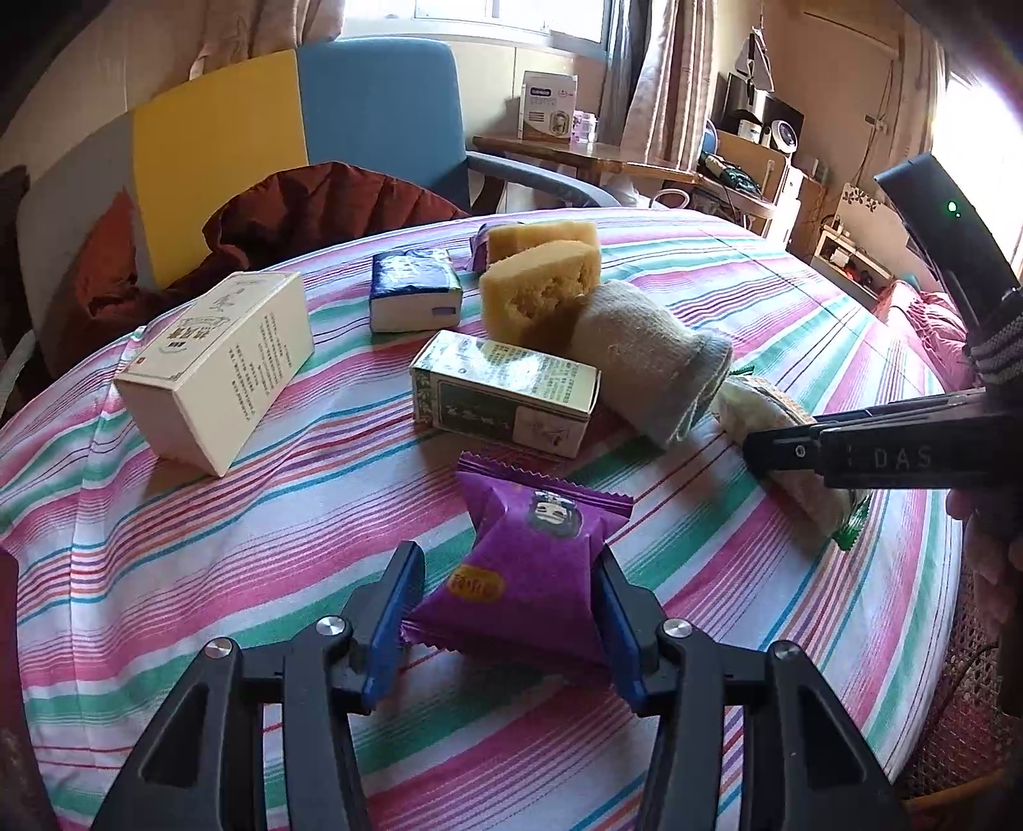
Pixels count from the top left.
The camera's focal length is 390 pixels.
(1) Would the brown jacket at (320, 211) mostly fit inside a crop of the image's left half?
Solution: yes
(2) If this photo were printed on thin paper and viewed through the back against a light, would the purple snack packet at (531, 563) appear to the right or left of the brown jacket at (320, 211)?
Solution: left
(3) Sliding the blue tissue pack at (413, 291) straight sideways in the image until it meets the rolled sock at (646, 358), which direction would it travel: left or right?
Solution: right
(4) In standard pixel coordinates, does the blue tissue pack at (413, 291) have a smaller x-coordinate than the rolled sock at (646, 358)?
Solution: yes
